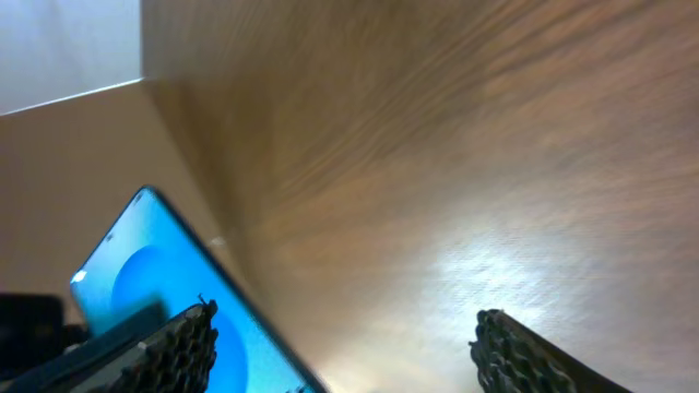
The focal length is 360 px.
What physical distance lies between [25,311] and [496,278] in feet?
0.958

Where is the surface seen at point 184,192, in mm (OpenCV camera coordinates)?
(-373, -7, 812)

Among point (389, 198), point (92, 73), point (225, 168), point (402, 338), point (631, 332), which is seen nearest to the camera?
point (631, 332)

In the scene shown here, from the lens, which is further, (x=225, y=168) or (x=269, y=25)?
(x=225, y=168)

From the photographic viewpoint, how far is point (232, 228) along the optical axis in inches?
29.05

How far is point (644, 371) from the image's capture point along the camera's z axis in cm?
19.1

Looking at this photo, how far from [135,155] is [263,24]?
596 mm

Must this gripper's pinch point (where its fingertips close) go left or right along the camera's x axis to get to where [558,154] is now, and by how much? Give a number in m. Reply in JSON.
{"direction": "right", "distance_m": 0.108}

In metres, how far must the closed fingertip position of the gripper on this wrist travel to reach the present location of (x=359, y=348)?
0.421

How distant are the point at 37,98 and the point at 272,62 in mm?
655

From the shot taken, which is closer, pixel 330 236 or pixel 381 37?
pixel 381 37

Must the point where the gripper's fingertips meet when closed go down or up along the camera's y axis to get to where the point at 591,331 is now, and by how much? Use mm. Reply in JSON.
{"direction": "down", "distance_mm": 44}

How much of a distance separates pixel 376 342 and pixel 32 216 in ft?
2.318

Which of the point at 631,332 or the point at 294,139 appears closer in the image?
the point at 631,332

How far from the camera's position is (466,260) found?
0.259 meters

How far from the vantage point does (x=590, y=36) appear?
150 mm

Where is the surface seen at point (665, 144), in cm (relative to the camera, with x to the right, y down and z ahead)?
(13.2, -2.1, 14.5)

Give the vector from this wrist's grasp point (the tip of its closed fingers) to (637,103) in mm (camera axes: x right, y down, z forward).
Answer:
(122, -74, 52)

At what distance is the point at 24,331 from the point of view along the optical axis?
0.197m

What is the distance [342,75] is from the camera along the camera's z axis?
28.2 centimetres

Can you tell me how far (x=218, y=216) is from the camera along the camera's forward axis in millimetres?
781

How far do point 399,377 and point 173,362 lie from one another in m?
0.407

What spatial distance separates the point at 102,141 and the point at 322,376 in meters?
0.674

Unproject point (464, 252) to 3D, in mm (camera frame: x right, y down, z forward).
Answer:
(86, 41, 257)

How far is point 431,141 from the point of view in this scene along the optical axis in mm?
239

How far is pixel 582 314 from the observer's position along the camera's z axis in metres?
0.206

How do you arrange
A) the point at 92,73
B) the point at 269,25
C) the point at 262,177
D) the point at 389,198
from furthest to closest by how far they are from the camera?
the point at 92,73
the point at 262,177
the point at 269,25
the point at 389,198
